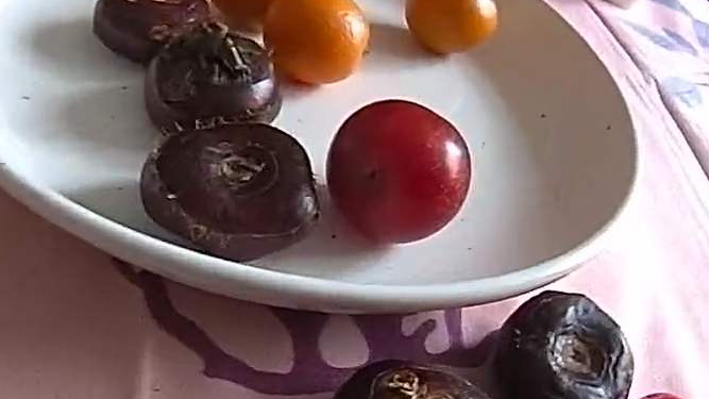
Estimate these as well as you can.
Input: left or right: which way does the white plate seen at (35,99) go to reach the red fruit seen at (395,158)?
Output: Right.
Input: Is the red fruit seen at (395,158) narrow enough relative to a 50mm gripper opening?
Output: Yes.
